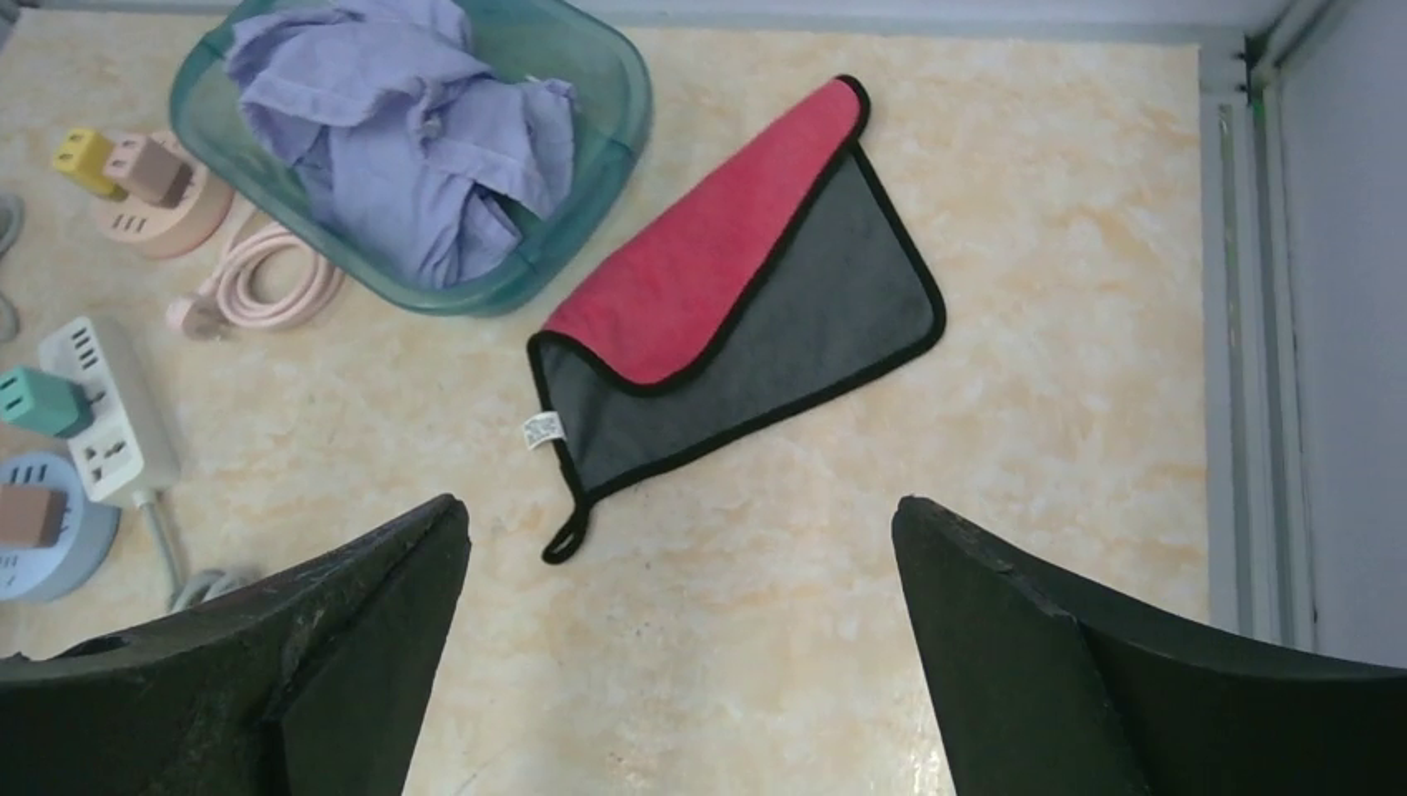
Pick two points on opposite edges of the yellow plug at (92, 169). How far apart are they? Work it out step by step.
Actual span ≈ 4.2 cm
Opposite edges: (81, 186), (110, 142)
Span in pixels = sqrt((110 - 81)^2 + (186 - 142)^2) = 53 px
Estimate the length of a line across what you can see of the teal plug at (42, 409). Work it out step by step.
Actual span ≈ 4.1 cm
Opposite edges: (36, 432), (53, 376)
Span in pixels = sqrt((53 - 36)^2 + (432 - 376)^2) = 59 px
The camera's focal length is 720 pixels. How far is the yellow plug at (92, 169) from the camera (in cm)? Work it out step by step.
Depth = focal length * actual span / span in pixels = 720 * 4.2 / 53 = 57.1 cm
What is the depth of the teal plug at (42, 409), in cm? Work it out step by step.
Depth = focal length * actual span / span in pixels = 720 * 4.1 / 59 = 50.0 cm
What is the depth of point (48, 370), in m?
0.552
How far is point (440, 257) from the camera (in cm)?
52.0
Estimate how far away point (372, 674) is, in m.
0.102
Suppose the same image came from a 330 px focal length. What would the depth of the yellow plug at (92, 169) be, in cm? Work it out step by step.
Depth = focal length * actual span / span in pixels = 330 * 4.2 / 53 = 26.2 cm
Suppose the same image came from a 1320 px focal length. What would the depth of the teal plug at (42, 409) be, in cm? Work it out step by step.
Depth = focal length * actual span / span in pixels = 1320 * 4.1 / 59 = 91.7 cm
